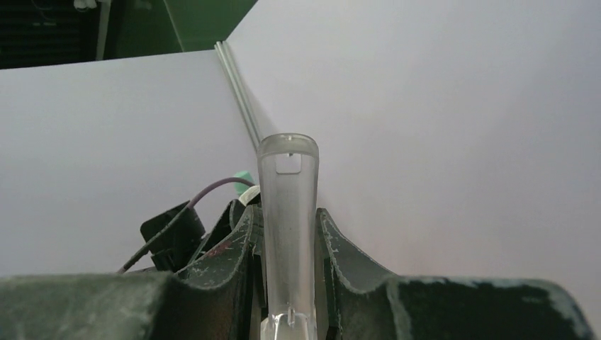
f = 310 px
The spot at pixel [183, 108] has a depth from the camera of 915 mm.
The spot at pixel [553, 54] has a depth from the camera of 435 mm.
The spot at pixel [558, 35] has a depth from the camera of 427 mm.
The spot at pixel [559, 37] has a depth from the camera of 426 mm.
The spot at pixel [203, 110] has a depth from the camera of 948 mm.
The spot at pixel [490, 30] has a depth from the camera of 487 mm.
